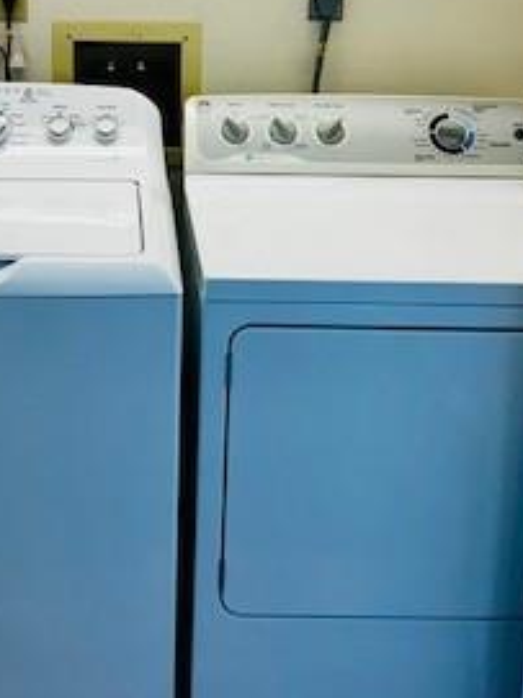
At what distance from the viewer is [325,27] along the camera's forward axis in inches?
89.4

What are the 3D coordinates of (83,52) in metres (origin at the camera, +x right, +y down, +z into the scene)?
(-0.35, -0.59, 2.23)

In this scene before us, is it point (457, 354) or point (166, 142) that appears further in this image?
point (166, 142)

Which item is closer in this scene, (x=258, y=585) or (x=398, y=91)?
(x=258, y=585)

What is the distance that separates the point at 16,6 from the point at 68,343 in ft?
3.02

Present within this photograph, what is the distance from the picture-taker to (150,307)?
1580 millimetres

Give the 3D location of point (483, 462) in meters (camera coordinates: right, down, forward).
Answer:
(0.32, 0.16, 1.78)

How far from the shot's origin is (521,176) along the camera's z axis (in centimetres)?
219

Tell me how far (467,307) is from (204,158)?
0.66 metres

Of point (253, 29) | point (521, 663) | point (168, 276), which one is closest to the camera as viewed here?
point (168, 276)

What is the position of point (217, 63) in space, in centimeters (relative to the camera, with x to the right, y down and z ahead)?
(-9, -58, 228)

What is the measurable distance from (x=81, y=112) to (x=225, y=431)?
0.71 metres

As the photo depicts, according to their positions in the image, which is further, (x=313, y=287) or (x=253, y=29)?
(x=253, y=29)

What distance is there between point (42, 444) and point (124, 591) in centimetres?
27

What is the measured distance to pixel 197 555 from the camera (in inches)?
70.4

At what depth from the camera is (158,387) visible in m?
1.63

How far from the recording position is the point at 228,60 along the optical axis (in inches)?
89.8

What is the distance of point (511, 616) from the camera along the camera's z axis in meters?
1.88

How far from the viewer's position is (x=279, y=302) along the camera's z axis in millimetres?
1642

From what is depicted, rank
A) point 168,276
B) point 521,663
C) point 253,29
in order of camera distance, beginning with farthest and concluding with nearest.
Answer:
point 253,29
point 521,663
point 168,276

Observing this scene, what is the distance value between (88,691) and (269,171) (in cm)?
95

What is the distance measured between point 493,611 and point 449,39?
1.12 metres

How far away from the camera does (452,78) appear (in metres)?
2.36
